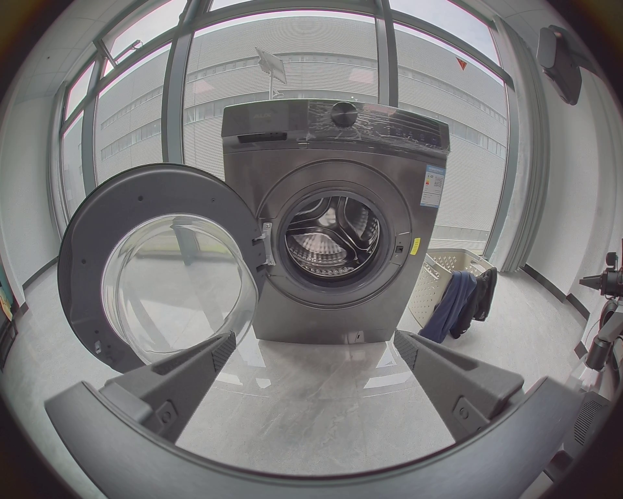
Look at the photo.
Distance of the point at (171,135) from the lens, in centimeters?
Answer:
Roughly 82.7 cm.
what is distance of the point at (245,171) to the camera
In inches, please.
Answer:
Roughly 14.8 in.
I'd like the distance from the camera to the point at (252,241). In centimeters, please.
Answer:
Roughly 40.1 cm.
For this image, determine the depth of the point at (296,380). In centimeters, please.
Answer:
Roughly 52.3 cm.
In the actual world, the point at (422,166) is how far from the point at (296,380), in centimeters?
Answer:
Roughly 78.5 cm.
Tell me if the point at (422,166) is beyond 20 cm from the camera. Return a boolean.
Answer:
True
